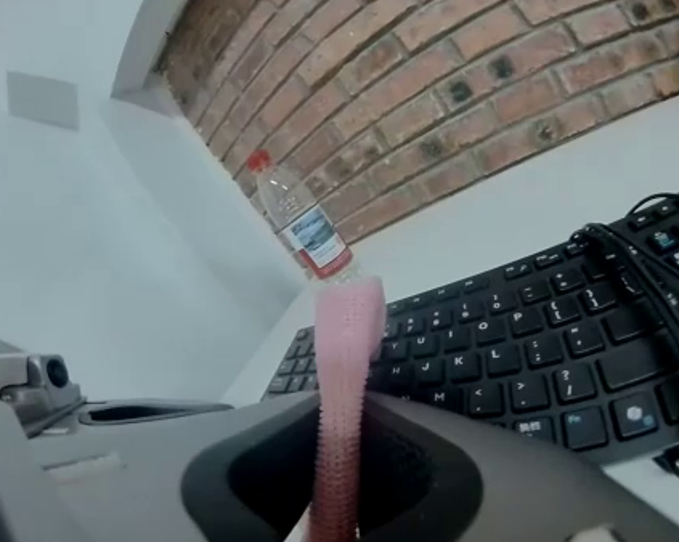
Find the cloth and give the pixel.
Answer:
(344, 401)

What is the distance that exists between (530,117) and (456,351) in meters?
0.40

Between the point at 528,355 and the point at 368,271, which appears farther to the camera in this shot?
the point at 368,271

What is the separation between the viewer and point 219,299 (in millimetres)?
493

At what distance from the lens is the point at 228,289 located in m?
0.51

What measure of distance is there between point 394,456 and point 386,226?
463 millimetres

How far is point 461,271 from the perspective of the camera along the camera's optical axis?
0.22 meters

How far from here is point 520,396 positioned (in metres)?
0.08

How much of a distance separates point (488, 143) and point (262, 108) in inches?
17.32

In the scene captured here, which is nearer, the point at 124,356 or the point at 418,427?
the point at 418,427

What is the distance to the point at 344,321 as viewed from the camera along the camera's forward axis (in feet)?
0.32

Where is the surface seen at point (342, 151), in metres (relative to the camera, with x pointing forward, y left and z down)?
(0.442, -0.006, -0.230)

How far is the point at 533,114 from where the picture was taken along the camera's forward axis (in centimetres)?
27.9

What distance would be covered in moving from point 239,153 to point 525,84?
58.4cm

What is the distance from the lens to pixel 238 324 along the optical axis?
0.51 m

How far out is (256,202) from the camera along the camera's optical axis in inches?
23.43

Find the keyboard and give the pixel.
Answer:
(583,339)

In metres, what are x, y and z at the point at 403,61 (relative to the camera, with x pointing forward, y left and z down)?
(0.315, -0.102, -0.338)

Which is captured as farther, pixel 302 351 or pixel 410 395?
pixel 302 351
